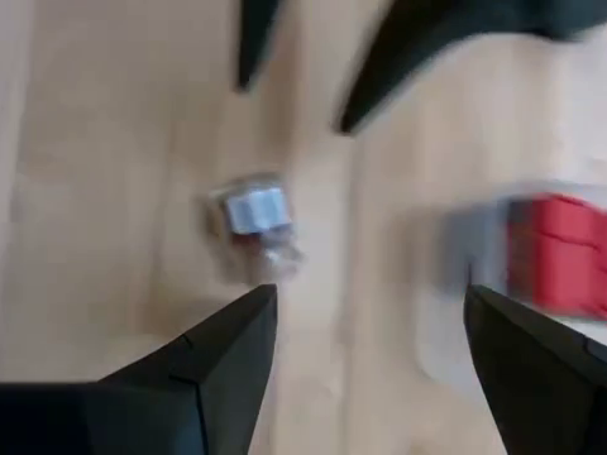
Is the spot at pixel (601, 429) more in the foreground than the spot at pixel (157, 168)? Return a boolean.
true

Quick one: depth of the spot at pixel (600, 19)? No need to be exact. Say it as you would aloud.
fifteen centimetres

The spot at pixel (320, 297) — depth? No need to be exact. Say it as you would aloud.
twenty-five centimetres

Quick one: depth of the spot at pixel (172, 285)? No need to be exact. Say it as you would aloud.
twenty-two centimetres

